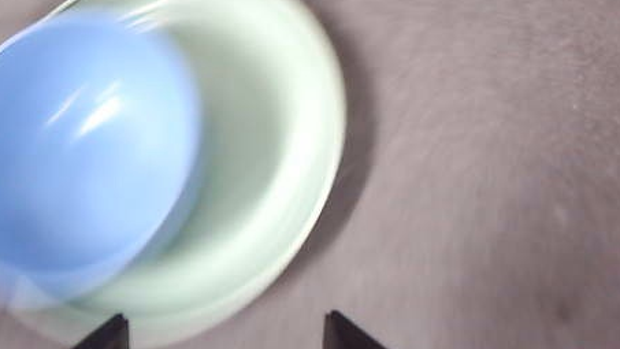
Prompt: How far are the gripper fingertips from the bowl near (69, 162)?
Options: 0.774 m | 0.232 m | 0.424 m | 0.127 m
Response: 0.232 m

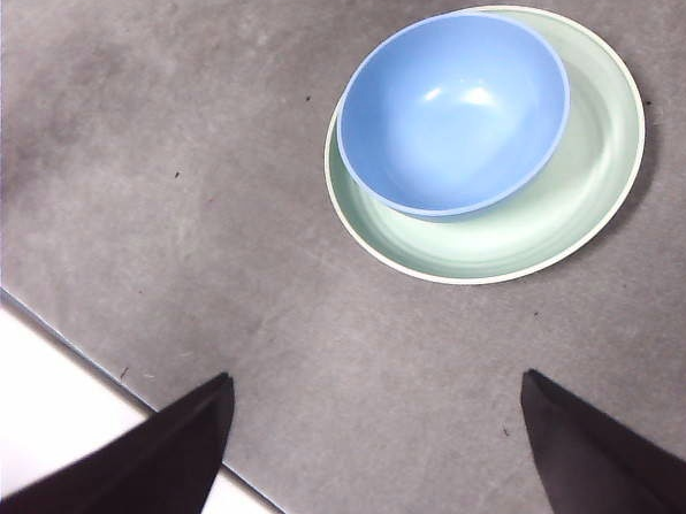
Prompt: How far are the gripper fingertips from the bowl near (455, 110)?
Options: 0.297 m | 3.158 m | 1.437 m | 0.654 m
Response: 0.297 m

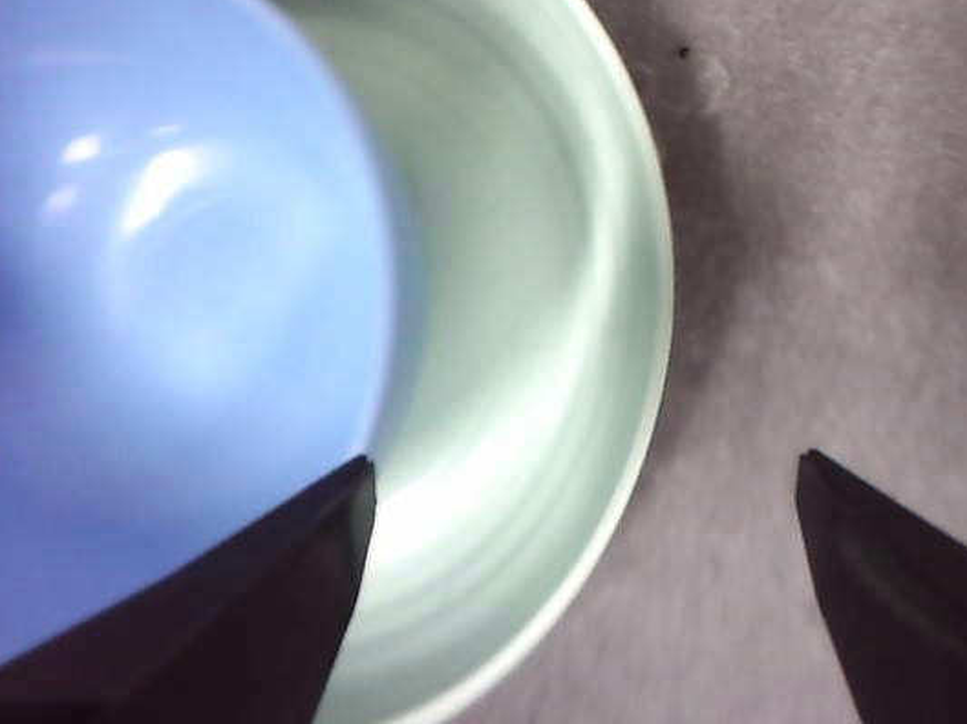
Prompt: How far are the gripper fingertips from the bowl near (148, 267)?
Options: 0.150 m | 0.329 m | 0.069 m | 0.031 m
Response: 0.150 m

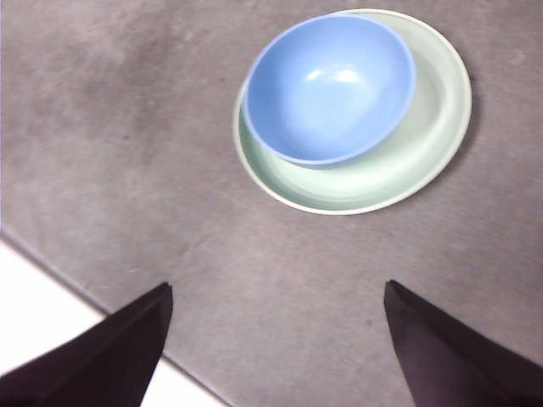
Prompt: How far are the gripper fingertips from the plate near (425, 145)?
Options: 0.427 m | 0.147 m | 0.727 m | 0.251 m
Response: 0.251 m

